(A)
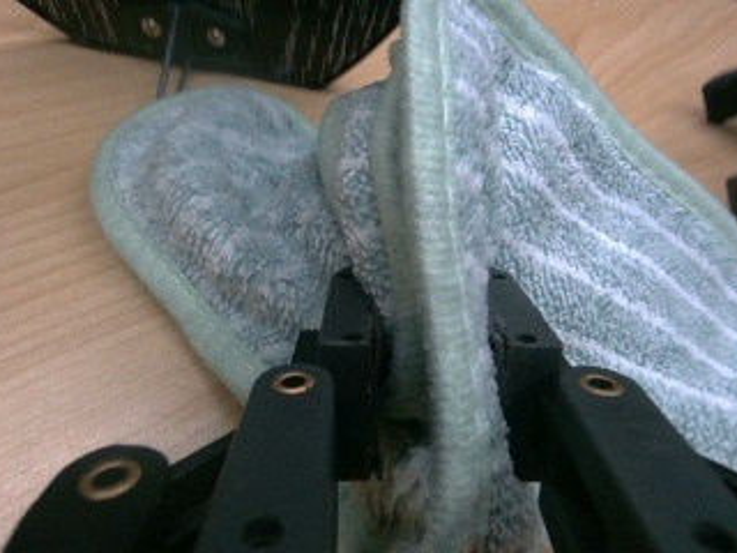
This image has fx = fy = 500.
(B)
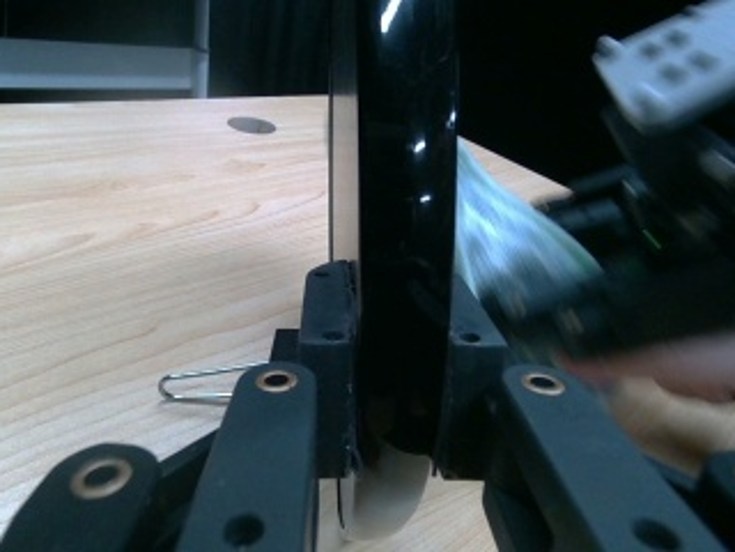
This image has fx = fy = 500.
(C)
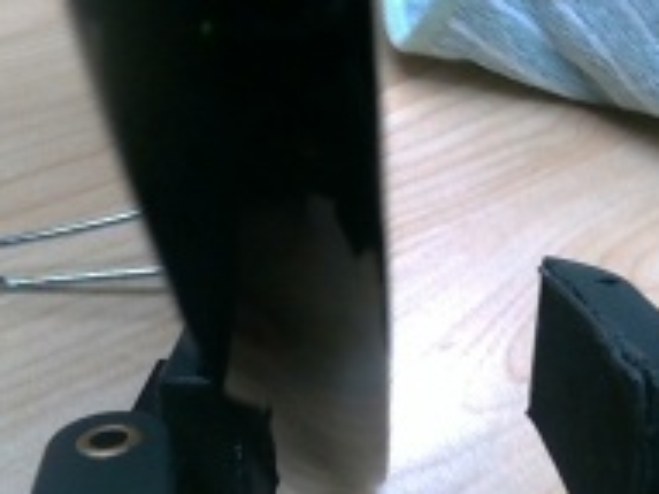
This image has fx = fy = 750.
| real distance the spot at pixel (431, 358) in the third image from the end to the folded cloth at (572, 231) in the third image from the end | 81 mm |
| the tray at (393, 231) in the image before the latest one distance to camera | 69 mm |
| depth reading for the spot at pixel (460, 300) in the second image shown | 95 mm |
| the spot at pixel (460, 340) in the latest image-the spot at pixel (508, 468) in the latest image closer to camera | the spot at pixel (508, 468) in the latest image |
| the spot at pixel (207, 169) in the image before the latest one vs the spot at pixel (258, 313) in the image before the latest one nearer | the spot at pixel (258, 313) in the image before the latest one |
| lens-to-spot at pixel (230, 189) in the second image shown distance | 371 mm |
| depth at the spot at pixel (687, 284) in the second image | 162 mm |
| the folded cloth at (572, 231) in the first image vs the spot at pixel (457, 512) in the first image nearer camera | the spot at pixel (457, 512) in the first image |
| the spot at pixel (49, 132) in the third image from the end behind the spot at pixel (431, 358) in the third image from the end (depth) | 88 mm |
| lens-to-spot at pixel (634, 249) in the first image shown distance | 157 mm |
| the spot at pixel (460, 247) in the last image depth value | 197 mm |
